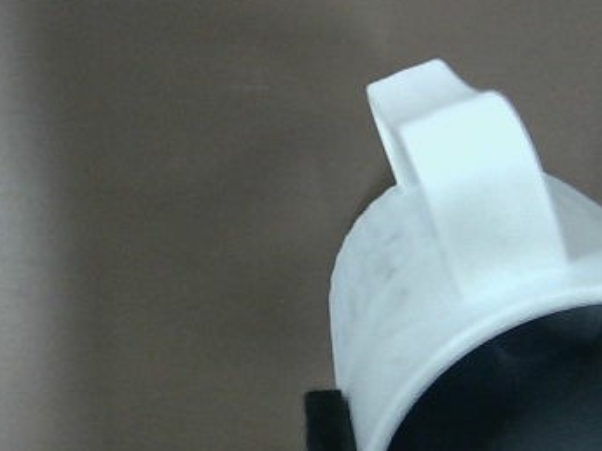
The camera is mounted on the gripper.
- nearer item, the spot at (409, 181) vs the spot at (35, 375): spot at (409, 181)
- estimated 3D distance, the spot at (409, 181) to the spot at (494, 133) (millimetres): 20
- viewer distance to the spot at (317, 121) (millimetres): 201
